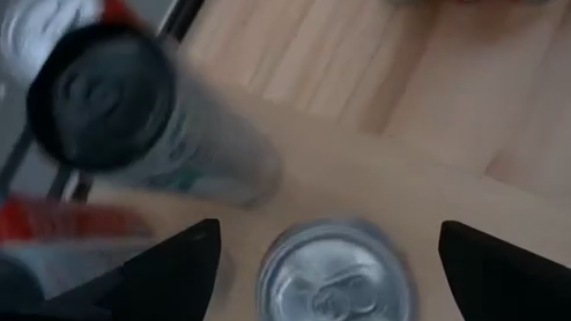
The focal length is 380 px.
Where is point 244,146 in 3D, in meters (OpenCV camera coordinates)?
(-0.020, -0.007, 0.184)

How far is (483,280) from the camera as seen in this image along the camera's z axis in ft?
0.269

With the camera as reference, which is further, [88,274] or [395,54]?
[395,54]

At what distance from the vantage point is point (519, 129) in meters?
0.367

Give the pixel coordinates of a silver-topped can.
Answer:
(334, 299)

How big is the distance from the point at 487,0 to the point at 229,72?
29.5cm

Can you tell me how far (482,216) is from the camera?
0.236 meters

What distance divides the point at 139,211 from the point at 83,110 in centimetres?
17.6

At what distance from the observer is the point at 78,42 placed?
125 mm

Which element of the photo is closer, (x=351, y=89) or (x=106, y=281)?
(x=106, y=281)

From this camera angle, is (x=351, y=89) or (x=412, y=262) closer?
(x=412, y=262)

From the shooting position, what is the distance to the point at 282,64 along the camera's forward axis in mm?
433

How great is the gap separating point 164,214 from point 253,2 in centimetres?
29.4

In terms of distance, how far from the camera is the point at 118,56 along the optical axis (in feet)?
0.401

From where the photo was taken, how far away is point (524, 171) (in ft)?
1.177

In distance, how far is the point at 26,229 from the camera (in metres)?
0.169

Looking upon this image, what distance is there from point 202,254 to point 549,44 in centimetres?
43.3

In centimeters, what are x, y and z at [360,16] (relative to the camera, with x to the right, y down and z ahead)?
(8.5, -16.2, 42.5)
